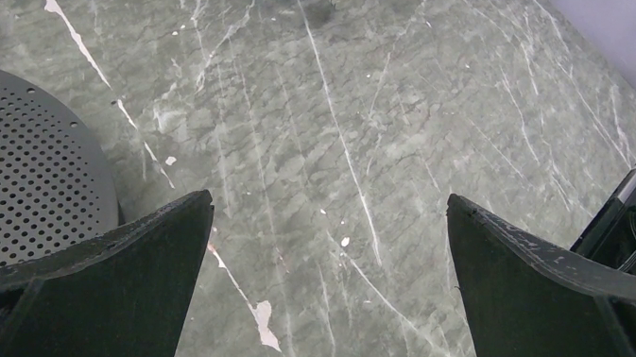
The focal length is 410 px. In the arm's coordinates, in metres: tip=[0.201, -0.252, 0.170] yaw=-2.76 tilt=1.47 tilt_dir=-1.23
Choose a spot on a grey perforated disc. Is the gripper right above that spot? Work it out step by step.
Grey perforated disc: at (29, 189)
Spot straight below the gripper: (251, 297)
Offset right in the picture ≈ -0.124 m
Offset up in the picture ≈ 0.024 m
Picture right, in the arm's axes = (cos(yaw), sin(yaw)) = (cos(-2.76), sin(-2.76)) = (-0.928, -0.372)
Picture up, in the arm's axes = (-sin(yaw), cos(yaw)) = (0.372, -0.928)
Move = offset right × picture right + offset up × picture up = -0.124 × (-0.928, -0.372) + 0.024 × (0.372, -0.928) = (0.124, 0.024) m
New position = tip + move = (0.201, -0.252) + (0.124, 0.024) = (0.325, -0.228) m
Distance to move = √(0.124² + 0.024²) = 0.126 m
Lined up (within 0.02 m)? 0.126 ≥ 0.02, so no
